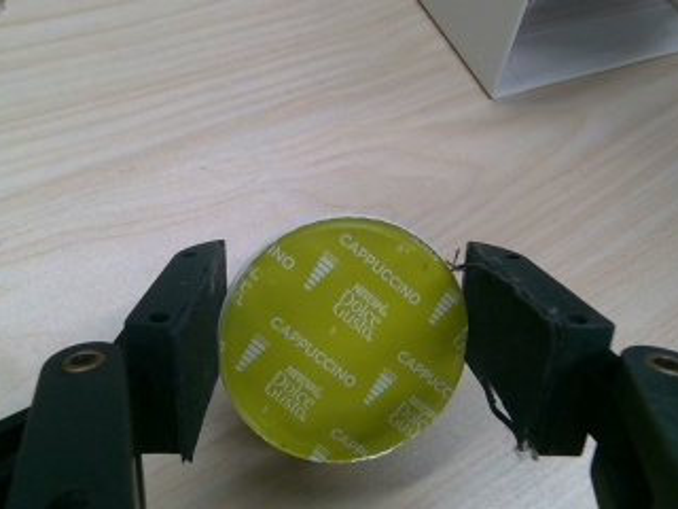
How far does the point at (x=393, y=437) sit from the point at (x=566, y=350) in m? Tell me briefly. Answer: approx 0.04 m
Locate the round yellow foil-lidded capsule and estimate the distance from the camera (m). Answer: (x=342, y=342), 0.09 m
Guess how far the point at (x=412, y=270) is from the lens. I need it in m. Answer in a sentence. Answer: I'd estimate 0.09 m.
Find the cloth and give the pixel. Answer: No cloth in view, so I can't say.
